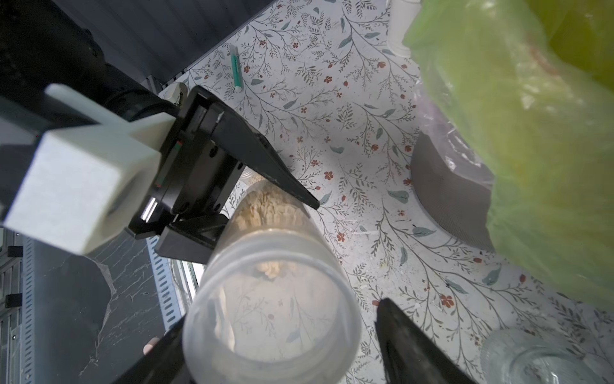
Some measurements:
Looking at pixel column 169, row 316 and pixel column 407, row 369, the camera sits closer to pixel column 407, row 369.
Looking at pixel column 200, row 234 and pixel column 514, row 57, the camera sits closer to pixel column 514, row 57.
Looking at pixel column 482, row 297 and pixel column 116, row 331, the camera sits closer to pixel column 482, row 297.
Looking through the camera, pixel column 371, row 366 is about 30 centimeters away.
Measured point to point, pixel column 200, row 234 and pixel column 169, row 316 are 37 centimeters apart.
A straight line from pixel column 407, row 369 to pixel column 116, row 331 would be 57 centimeters long.
